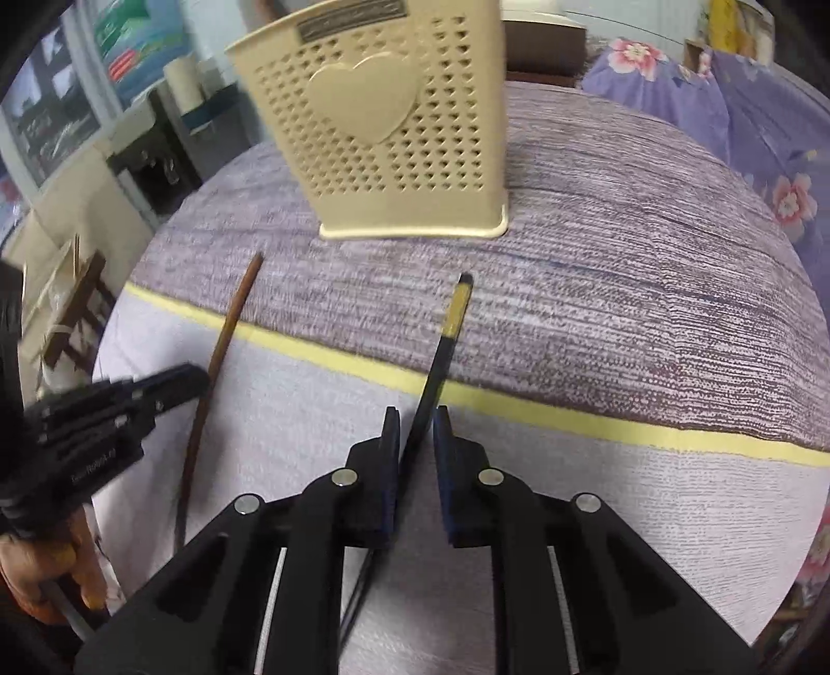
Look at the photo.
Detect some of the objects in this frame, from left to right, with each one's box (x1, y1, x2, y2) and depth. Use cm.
cream plastic basket: [227, 0, 507, 238], 13.1 cm
black chopstick: [339, 273, 473, 654], 10.6 cm

